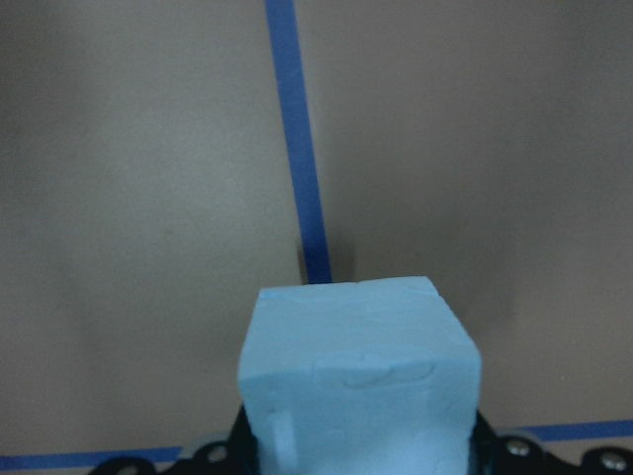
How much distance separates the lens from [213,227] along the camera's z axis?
0.19m

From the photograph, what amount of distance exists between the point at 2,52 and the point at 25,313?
112mm

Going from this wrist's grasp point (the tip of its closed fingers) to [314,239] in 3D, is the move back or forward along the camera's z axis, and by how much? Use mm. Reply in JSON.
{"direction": "forward", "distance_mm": 27}

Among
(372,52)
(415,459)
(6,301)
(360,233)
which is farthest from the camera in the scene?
(6,301)

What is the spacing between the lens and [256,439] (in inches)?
4.37

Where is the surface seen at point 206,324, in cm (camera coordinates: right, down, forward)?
(-5.0, 3.9, 20.5)

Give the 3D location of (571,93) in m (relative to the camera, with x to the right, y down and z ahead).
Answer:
(0.089, -0.051, 0.162)

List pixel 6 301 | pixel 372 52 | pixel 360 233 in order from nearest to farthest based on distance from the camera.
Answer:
pixel 372 52
pixel 360 233
pixel 6 301

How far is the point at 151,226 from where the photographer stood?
190 millimetres

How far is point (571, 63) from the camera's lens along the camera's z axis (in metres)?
0.16

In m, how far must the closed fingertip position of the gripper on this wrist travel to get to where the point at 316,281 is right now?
0.05

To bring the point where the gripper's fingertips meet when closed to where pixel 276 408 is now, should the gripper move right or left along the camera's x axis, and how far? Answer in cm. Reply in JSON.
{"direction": "left", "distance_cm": 2.2}

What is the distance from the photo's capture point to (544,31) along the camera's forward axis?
15.6 centimetres

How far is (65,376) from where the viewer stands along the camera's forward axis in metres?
0.22

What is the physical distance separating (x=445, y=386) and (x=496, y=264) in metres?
0.09

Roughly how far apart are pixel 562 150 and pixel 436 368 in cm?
10.8

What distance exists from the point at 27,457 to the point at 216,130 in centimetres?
20.7

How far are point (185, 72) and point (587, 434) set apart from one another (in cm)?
23.6

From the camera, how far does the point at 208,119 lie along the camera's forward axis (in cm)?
17.3

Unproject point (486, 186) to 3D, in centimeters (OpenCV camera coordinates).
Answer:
(6.4, -1.9, 17.6)

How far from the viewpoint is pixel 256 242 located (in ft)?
0.62

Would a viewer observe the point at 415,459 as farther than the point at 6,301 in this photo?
No

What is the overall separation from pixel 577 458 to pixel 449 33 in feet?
0.67

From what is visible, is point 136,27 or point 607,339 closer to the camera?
point 136,27

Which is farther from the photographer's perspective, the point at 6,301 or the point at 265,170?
the point at 6,301

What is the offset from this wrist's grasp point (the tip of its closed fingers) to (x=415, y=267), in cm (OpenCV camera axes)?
(2.8, -4.5, 2.9)

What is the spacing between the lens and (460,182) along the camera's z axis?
6.92 inches
